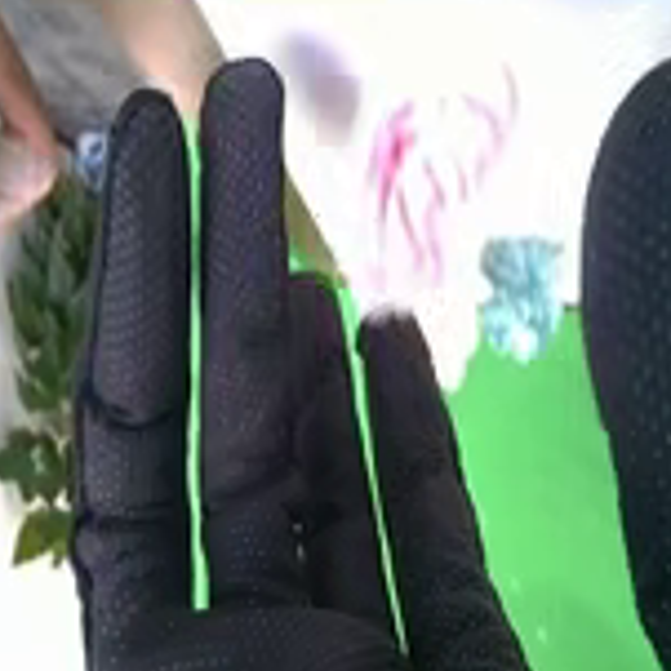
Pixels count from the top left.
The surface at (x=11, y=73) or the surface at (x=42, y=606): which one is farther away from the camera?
The surface at (x=42, y=606) is more distant.
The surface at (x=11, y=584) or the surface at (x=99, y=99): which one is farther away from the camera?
The surface at (x=11, y=584) is more distant.
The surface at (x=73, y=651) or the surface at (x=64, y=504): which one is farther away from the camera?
The surface at (x=73, y=651) is more distant.
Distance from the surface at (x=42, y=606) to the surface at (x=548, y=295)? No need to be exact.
Just about 3.5 meters.
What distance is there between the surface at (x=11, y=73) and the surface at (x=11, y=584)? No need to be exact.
Around 2.0 meters.
